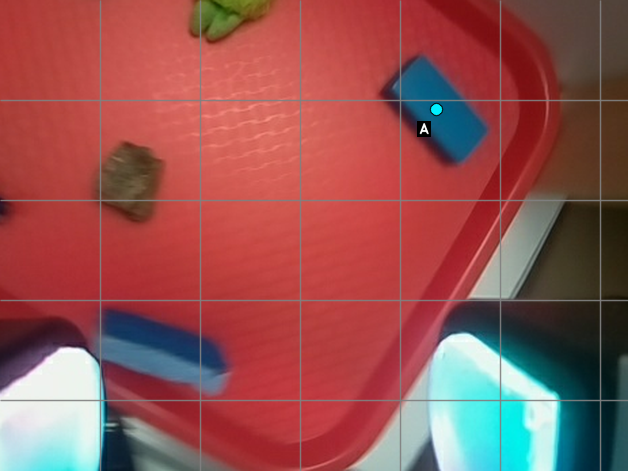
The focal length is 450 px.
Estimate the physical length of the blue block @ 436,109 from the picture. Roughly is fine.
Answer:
My estimate is 3 inches.
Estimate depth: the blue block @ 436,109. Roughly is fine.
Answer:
Close to 10 inches.
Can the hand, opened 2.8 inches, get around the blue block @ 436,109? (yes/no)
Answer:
yes
